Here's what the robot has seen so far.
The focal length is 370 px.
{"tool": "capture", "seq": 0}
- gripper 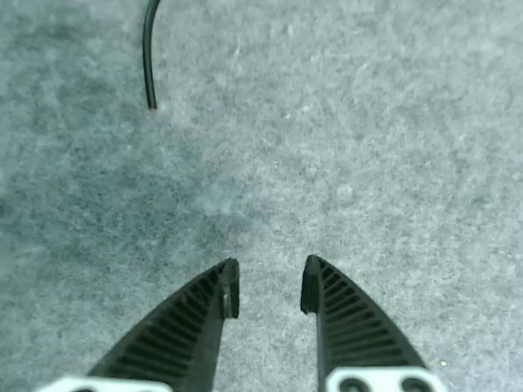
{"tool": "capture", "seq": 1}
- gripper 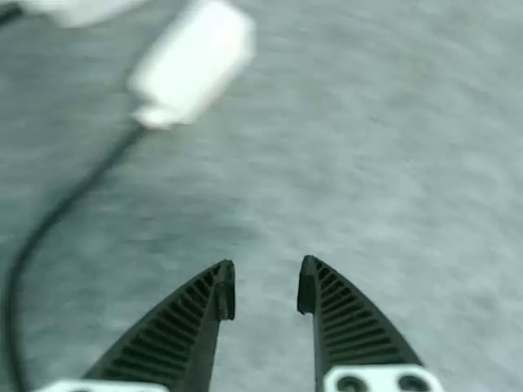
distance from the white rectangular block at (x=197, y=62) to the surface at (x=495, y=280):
167 mm
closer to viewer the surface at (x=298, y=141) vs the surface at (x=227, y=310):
the surface at (x=227, y=310)
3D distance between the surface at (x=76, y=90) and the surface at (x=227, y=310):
126 mm
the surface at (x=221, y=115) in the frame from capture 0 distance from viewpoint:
160 mm
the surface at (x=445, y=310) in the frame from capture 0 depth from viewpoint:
161 mm
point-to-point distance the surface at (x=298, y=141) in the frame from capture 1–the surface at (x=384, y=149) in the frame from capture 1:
40 mm
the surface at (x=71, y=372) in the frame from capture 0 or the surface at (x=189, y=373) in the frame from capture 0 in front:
the surface at (x=189, y=373) in the frame from capture 0
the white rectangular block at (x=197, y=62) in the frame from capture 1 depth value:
168 mm
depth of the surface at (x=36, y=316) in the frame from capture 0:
149 mm
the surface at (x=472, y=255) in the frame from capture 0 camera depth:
162 mm
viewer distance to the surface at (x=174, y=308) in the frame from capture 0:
99 mm
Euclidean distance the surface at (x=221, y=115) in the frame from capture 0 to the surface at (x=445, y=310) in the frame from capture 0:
129 mm
